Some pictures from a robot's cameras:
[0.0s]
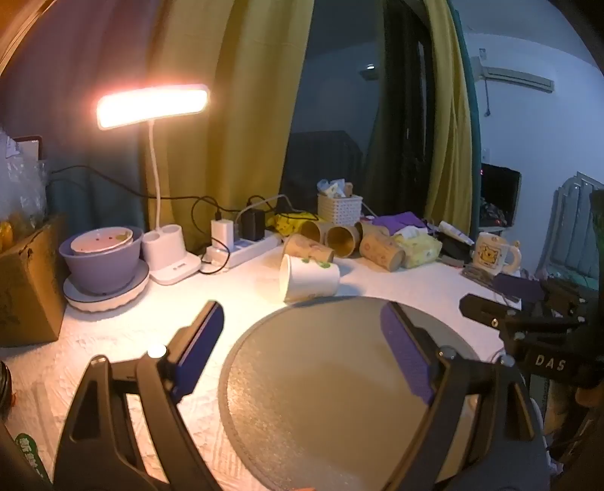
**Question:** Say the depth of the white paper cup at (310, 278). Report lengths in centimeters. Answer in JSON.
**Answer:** {"value_cm": 32.8}

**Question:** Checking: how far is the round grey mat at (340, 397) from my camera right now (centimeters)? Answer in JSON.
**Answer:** {"value_cm": 18.6}

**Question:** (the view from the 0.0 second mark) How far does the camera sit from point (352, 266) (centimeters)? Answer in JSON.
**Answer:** {"value_cm": 48.1}

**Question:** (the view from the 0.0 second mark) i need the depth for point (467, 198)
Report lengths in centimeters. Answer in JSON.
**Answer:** {"value_cm": 98.5}

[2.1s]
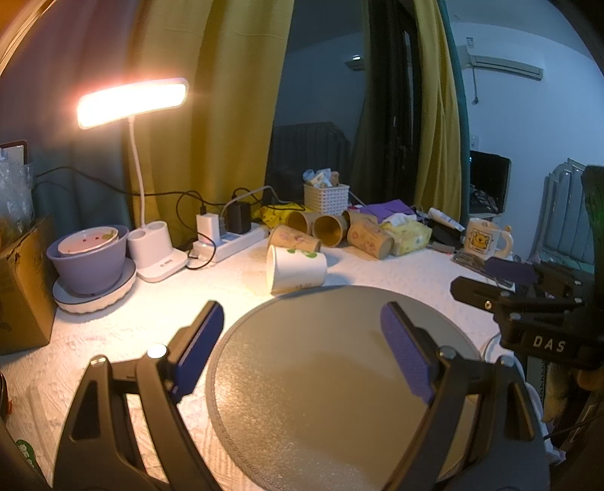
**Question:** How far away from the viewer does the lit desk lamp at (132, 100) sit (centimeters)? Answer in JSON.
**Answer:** {"value_cm": 18.5}

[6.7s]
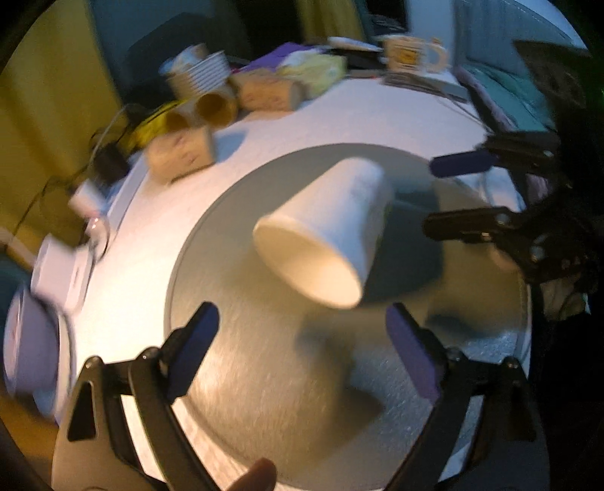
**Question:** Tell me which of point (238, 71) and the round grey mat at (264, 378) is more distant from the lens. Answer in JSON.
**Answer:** {"value": "point (238, 71)"}

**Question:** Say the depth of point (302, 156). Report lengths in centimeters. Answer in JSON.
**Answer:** {"value_cm": 24.7}

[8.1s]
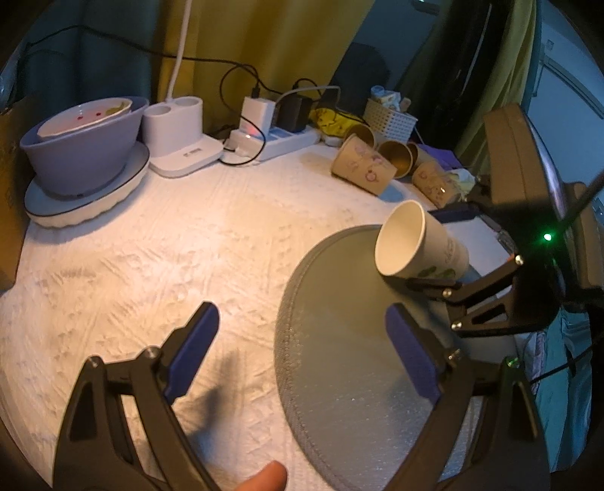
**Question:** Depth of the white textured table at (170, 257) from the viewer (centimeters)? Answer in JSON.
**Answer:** {"value_cm": 16.4}

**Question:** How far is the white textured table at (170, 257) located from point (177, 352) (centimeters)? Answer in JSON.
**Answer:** {"value_cm": 11.3}

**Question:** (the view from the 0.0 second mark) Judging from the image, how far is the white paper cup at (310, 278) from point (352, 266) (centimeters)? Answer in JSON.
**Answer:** {"value_cm": 18.1}

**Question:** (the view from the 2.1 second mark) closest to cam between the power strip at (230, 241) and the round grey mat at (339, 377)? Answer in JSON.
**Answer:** {"value": "round grey mat"}

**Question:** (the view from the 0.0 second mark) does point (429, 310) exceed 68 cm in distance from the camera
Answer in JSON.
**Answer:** {"value": false}

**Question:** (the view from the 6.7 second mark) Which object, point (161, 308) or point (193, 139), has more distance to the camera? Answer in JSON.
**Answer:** {"value": "point (193, 139)"}

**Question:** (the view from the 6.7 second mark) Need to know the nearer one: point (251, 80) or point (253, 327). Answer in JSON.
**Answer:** {"value": "point (253, 327)"}

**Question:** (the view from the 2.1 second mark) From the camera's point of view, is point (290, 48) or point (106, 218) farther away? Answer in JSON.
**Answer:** {"value": "point (290, 48)"}

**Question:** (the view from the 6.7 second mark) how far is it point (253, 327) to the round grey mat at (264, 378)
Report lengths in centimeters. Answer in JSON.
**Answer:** {"value_cm": 3.8}

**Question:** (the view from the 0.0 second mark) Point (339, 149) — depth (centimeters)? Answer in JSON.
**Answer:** {"value_cm": 91.0}

